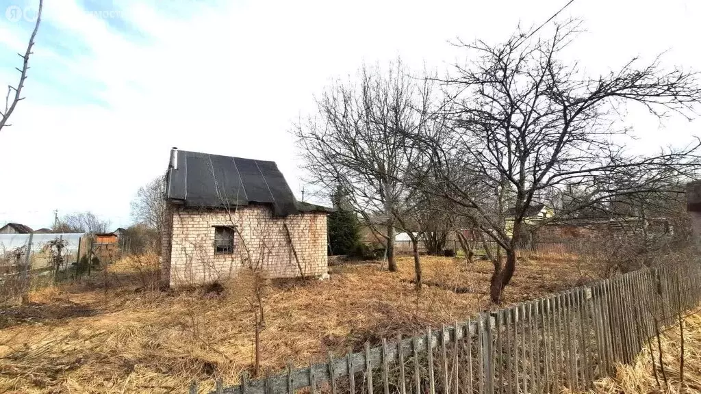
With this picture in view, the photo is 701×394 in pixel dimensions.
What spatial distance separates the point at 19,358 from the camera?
4984 millimetres

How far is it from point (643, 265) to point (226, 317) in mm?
9405

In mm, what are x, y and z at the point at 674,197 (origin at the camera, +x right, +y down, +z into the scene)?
(4731, 5, 4617)

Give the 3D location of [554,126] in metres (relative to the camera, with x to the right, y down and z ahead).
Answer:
(3.26, -1.12, 5.06)

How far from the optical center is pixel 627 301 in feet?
15.0

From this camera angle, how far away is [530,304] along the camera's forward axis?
322 cm

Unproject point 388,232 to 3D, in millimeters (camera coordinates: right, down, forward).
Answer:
(2002, 1894, 16672)

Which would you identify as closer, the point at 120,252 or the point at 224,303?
the point at 224,303

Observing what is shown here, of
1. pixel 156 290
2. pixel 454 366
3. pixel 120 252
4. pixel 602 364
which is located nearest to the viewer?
pixel 454 366

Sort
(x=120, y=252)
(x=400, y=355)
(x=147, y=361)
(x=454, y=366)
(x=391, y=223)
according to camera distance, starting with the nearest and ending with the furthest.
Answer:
1. (x=400, y=355)
2. (x=454, y=366)
3. (x=147, y=361)
4. (x=391, y=223)
5. (x=120, y=252)

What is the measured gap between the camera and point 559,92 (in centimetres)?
473

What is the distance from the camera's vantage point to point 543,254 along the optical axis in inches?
782

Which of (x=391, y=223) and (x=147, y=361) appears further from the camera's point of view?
(x=391, y=223)

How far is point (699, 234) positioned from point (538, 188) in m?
2.46

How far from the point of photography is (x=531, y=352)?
317cm

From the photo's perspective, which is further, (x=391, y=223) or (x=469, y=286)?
(x=391, y=223)

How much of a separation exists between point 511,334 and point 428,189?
2874mm

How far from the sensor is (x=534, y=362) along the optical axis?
3301 millimetres

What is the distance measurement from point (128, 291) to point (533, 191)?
12181 millimetres

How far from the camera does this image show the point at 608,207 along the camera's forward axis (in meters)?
5.10

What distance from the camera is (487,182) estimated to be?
19.6 feet

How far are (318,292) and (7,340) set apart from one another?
6989 mm

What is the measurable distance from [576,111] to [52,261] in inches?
764
